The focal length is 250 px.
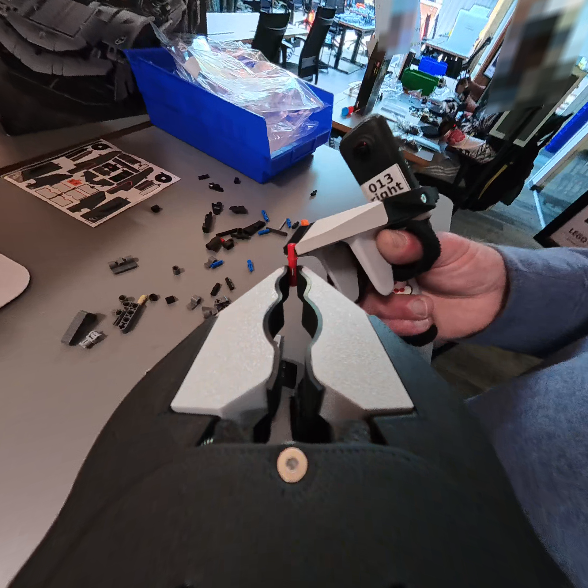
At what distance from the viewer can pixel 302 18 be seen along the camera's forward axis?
499.6 centimetres

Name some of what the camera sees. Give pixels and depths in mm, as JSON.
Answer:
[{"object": "grey table", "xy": [79, 366], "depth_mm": 211}, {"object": "short red pin", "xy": [291, 258], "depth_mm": 134}, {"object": "sticker sheet", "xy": [92, 181], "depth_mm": 348}]

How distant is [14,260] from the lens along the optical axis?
257mm

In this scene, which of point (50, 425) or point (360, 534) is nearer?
point (360, 534)

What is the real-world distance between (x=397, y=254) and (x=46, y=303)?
31.6 centimetres

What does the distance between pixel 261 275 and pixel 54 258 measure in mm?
223

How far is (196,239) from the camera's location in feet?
1.05

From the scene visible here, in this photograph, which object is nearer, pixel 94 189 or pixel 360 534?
pixel 360 534

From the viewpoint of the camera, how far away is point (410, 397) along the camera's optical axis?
6.6 centimetres

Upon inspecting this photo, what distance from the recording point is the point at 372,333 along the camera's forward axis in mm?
87

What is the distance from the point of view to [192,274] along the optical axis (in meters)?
0.29

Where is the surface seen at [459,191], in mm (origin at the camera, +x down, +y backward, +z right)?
(-715, -1721, 1155)

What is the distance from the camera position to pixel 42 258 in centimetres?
26.4

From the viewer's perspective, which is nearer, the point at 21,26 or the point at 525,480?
the point at 525,480

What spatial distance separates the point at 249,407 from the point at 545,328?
0.848 feet

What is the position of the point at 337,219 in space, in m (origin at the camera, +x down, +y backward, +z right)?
(-0.043, -0.142, 0.025)

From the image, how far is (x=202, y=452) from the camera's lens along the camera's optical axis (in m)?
0.05

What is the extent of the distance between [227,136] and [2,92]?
30.5 centimetres
